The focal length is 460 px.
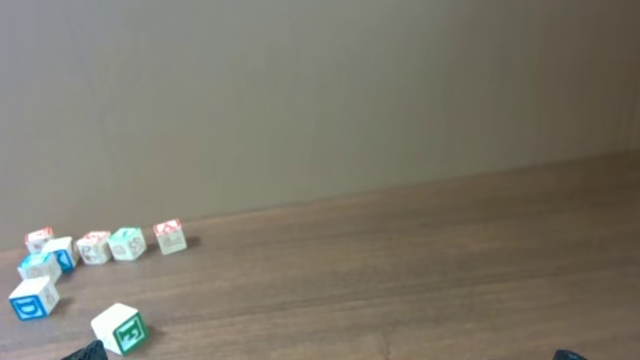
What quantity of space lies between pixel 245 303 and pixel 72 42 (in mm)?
366

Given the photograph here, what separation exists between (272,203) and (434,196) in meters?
0.220

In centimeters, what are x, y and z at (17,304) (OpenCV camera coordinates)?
(-30.5, 12.6, 45.4)

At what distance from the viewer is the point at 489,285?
40.6 centimetres

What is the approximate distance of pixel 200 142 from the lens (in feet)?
1.945

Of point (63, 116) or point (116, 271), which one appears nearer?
point (116, 271)

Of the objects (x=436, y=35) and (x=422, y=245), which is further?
(x=436, y=35)

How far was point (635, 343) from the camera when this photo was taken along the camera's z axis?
318 millimetres

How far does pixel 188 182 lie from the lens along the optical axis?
24.08 inches

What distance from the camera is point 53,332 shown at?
0.434 meters

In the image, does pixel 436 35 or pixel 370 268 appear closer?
pixel 370 268

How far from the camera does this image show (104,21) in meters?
0.531

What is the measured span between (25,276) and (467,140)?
1.861 feet

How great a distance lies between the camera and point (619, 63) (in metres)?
0.597

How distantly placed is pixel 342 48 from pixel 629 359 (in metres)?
0.429

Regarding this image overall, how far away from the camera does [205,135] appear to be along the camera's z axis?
590 millimetres

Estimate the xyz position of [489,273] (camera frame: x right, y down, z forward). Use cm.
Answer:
(16.0, 8.9, 42.1)

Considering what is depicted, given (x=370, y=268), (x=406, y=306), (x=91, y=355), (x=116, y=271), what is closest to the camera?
(x=91, y=355)

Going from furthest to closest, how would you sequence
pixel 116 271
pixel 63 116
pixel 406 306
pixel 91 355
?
pixel 63 116 → pixel 116 271 → pixel 406 306 → pixel 91 355

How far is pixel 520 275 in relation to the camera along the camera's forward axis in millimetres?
412

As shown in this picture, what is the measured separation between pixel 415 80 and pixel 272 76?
18.1 cm

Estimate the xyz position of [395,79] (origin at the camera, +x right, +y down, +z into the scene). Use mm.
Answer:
(96, -127, 583)

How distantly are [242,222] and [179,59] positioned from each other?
0.707 feet
